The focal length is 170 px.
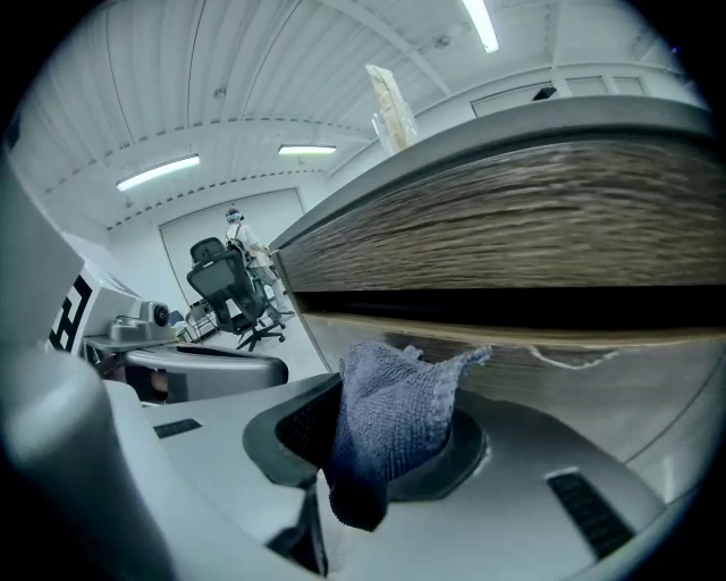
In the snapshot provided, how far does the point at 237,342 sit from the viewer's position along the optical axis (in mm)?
2023

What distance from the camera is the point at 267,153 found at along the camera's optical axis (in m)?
2.602

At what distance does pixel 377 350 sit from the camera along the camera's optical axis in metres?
0.087

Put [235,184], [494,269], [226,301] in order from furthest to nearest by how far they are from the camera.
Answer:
[235,184]
[226,301]
[494,269]

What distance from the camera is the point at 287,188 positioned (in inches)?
156.04

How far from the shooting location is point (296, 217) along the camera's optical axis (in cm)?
418.7

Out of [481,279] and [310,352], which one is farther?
[310,352]

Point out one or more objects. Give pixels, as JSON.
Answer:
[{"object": "dark blue cloth", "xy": [390, 427]}]

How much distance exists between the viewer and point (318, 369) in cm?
110.0

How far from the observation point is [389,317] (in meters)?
0.133

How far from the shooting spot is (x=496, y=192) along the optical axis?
0.158ft

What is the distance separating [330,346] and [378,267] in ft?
0.445

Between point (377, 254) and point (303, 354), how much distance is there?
1438 mm

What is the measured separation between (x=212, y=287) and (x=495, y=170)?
66.34 inches

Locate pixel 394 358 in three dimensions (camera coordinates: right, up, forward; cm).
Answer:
(1.5, -3.3, 8.0)

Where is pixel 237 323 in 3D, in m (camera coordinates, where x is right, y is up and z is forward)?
(-1.103, -0.294, 1.287)

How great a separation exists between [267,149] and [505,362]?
13.389 feet

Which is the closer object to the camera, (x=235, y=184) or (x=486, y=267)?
(x=486, y=267)
